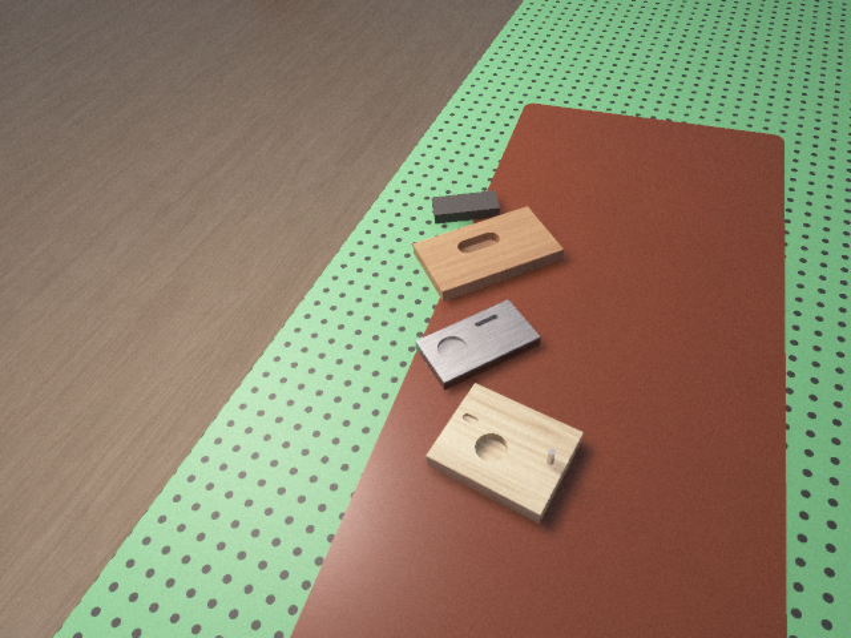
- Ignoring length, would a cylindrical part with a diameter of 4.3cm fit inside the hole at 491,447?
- No
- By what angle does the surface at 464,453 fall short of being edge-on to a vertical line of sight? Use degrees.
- Around 90°
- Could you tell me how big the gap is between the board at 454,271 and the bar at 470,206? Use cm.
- Around 1.1cm
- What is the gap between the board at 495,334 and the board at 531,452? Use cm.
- Around 1.4cm
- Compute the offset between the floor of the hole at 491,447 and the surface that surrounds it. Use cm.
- Around 0.9cm
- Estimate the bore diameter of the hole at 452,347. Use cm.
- Around 2.5cm
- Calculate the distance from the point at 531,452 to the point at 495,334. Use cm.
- Around 11.4cm
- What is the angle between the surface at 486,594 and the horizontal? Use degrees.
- Around 0°
